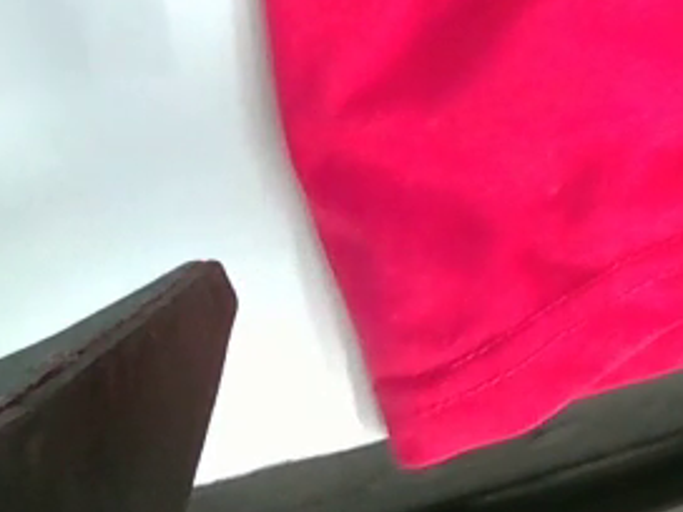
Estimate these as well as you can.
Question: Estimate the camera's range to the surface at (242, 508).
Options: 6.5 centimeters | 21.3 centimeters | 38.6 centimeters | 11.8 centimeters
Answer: 21.3 centimeters

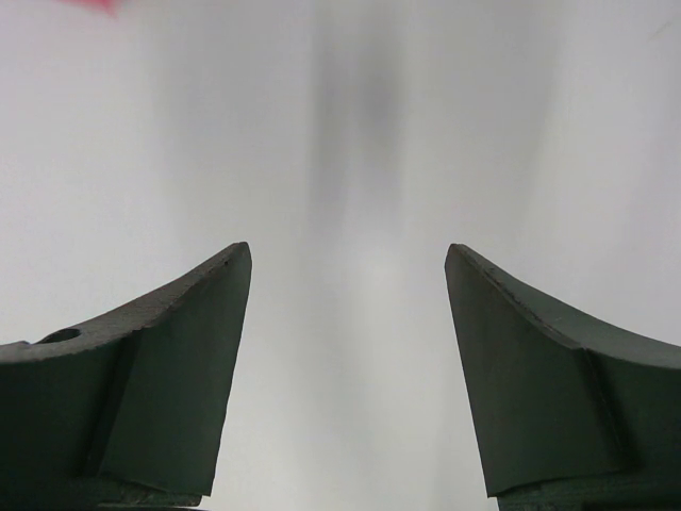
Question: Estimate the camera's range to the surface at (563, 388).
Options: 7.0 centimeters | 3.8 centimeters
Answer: 7.0 centimeters

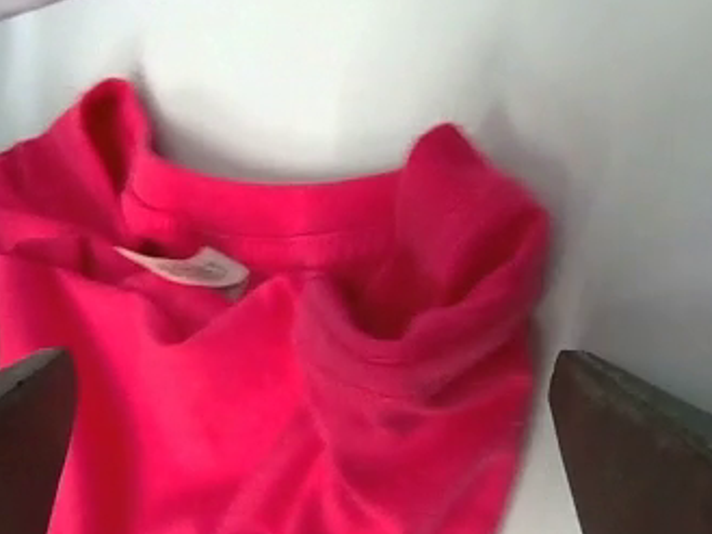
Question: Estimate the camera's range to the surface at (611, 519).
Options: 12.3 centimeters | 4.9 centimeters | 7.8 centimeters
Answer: 12.3 centimeters

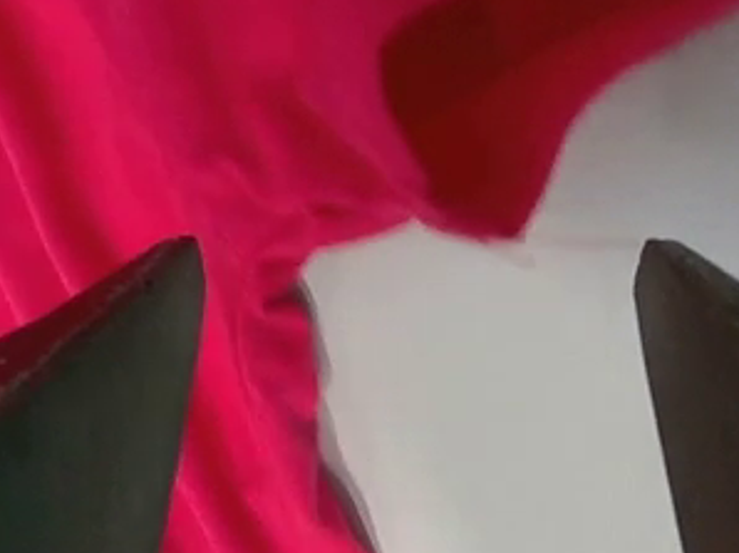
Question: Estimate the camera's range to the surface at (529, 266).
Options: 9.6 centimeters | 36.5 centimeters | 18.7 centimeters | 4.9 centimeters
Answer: 18.7 centimeters

